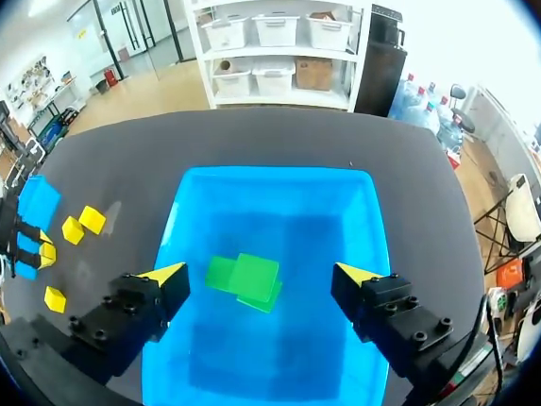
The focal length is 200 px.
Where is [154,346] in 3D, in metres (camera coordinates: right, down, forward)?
(-0.084, 0.105, 0.099)

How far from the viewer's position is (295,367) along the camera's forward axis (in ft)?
0.457

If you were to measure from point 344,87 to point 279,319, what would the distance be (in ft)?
5.669

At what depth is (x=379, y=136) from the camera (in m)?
0.288

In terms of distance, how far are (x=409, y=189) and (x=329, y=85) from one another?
4.591 ft

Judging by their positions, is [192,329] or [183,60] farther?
[183,60]

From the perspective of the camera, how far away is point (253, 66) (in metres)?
1.191

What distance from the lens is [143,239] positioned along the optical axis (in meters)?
0.216

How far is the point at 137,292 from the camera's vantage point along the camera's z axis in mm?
65

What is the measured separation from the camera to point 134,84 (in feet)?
7.366

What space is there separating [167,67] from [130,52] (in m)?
0.909

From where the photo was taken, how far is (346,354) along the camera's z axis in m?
0.139

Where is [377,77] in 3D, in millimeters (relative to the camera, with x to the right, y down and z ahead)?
(767, -886, 1068)

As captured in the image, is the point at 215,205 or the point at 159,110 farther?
the point at 159,110

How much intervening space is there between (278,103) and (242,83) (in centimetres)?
30.8

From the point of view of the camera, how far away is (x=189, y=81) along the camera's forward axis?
1950 millimetres

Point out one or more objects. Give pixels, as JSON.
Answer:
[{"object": "green cubes", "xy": [247, 279]}]

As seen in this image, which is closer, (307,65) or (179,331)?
(179,331)
